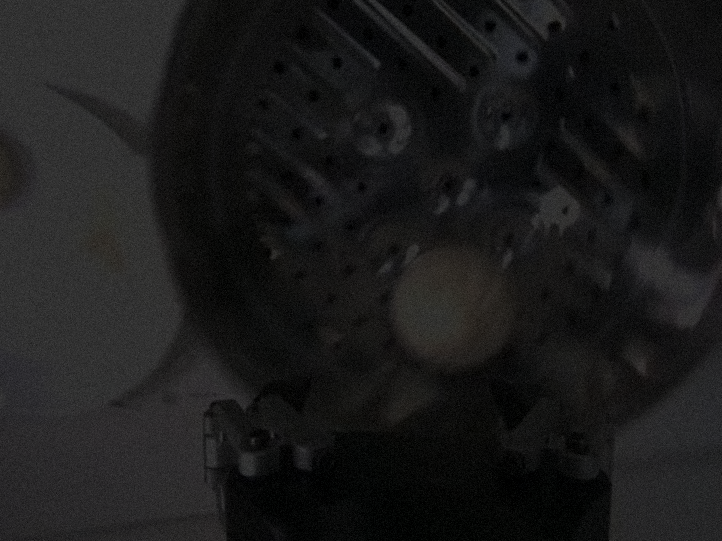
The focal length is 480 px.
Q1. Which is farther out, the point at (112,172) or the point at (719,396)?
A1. the point at (719,396)

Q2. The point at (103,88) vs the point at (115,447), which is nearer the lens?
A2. the point at (103,88)

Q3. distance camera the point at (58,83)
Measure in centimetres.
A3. 43.7 cm

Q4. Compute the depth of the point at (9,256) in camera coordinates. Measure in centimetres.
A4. 47.9 cm

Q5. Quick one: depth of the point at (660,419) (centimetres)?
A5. 51.7 cm

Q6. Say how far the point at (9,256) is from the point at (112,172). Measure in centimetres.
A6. 14.0 cm

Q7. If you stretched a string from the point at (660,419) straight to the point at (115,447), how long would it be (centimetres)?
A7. 60.4 cm

